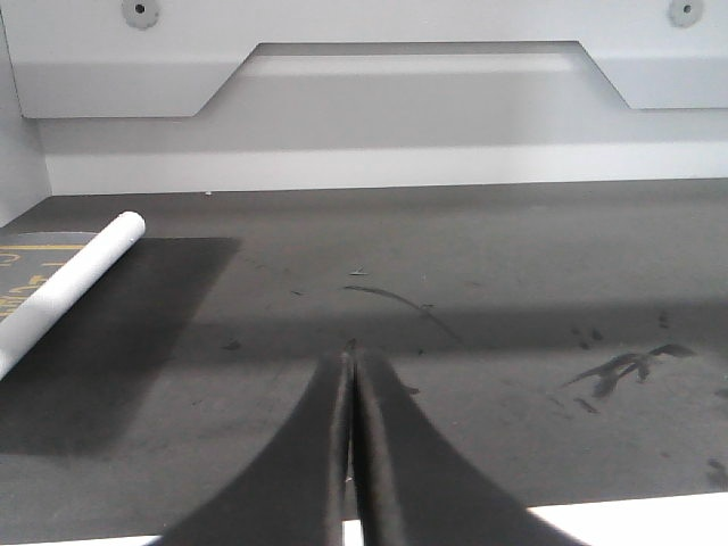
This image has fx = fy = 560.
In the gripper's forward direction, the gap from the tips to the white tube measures 32 cm.
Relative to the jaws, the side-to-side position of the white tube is 26 cm left.
